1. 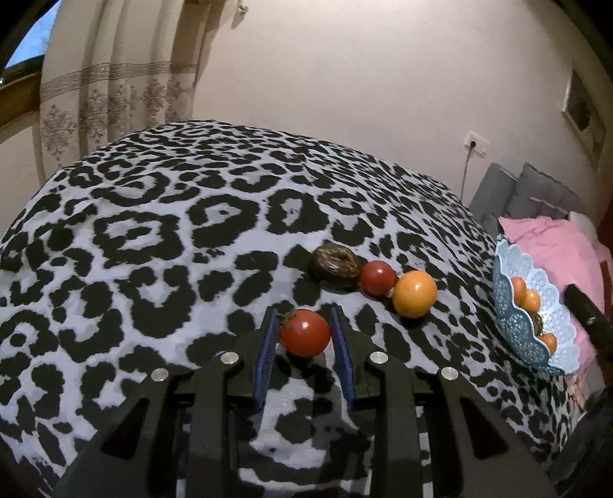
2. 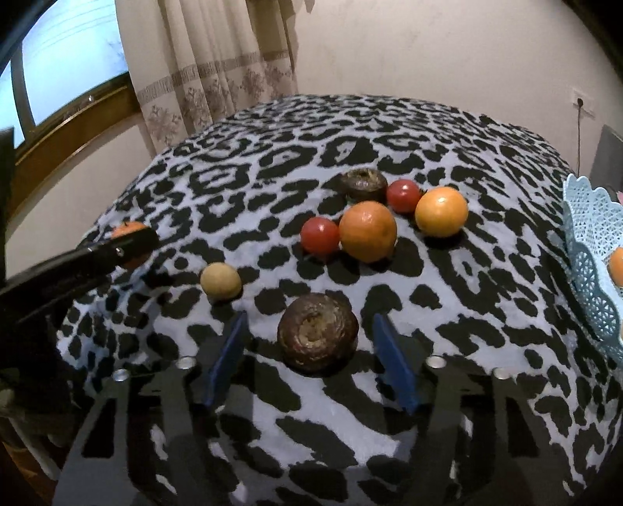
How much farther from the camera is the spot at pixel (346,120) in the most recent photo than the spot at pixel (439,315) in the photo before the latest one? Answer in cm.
14.1 centimetres
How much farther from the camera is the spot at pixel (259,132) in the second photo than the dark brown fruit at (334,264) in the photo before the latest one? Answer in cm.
16.4 centimetres
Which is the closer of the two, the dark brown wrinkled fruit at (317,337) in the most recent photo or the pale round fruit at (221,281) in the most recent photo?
the dark brown wrinkled fruit
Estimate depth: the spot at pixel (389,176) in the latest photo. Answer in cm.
22.0 centimetres
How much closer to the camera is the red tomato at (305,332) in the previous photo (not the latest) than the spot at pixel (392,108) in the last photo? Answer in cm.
24.9 centimetres
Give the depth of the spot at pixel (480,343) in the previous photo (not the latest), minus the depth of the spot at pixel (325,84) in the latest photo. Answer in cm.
-83.3 centimetres
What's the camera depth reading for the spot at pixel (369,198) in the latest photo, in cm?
18.9 centimetres
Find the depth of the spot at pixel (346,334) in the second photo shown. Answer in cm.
11.1 centimetres
